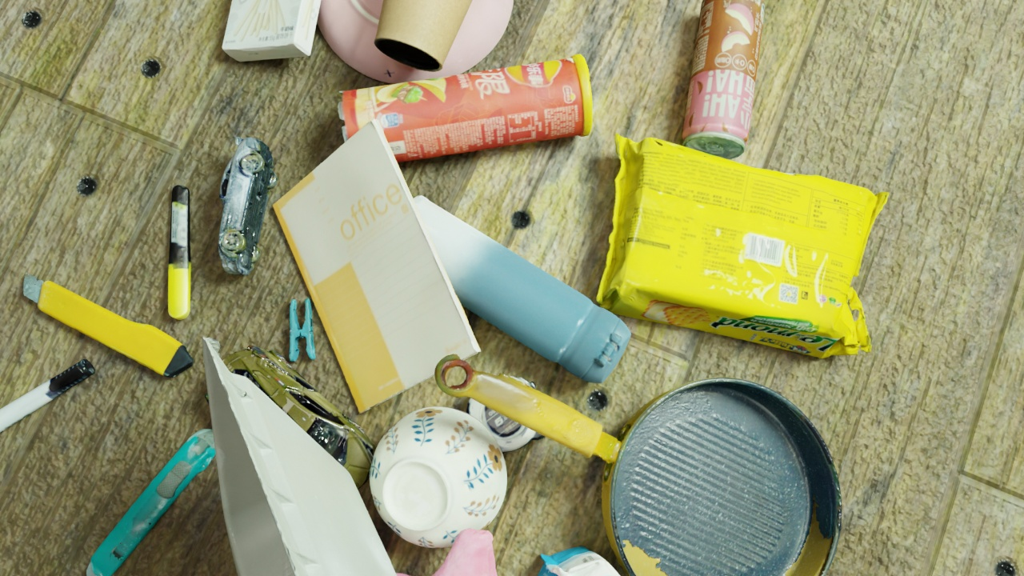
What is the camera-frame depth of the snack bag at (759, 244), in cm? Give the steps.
Opposite edges: (601, 277), (870, 334)
Actual span across the view ≈ 23.8 cm
Span in the image = √((870 - 601)² + (334 - 277)²) = 275 px
Focal length ≈ 730 px
Depth = focal length · actual span / span in the image = 730 · 23.8 / 275 = 63.2 cm
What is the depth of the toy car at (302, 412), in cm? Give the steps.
Opposite edges: (236, 351), (369, 471)
Actual span across the view ≈ 15.1 cm
Span in the image = √((369 - 236)² + (471 - 351)²) = 179 px
Depth = focal length · actual span / span in the image = 730 · 15.1 / 179 = 61.6 cm
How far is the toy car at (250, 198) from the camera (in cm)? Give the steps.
Opposite edges: (258, 139), (225, 271)
Actual span across the view ≈ 11.9 cm
Span in the image = √((258 - 225)² + (271 - 139)²) = 136 px
Depth = focal length · actual span / span in the image = 730 · 11.9 / 136 = 63.9 cm
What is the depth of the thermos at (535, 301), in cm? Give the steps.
Opposite edges: (414, 203), (630, 337)
Actual span across the view ≈ 21.6 cm
Span in the image = √((630 - 414)² + (337 - 203)²) = 254 px
Depth = focal length · actual span / span in the image = 730 · 21.6 / 254 = 62.1 cm
